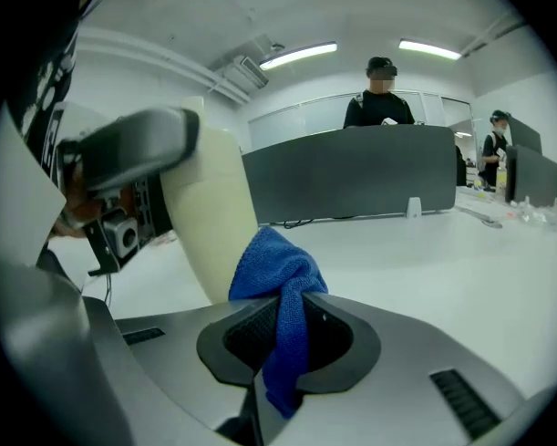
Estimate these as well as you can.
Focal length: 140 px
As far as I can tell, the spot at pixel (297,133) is 2.268 meters from the camera.
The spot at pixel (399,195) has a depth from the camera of 0.286 meters.
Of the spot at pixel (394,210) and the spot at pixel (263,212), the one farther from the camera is the spot at pixel (263,212).
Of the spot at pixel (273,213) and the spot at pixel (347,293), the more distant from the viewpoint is the spot at pixel (273,213).
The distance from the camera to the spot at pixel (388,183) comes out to 0.289 meters.
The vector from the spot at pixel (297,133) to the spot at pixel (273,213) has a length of 2.445 meters.
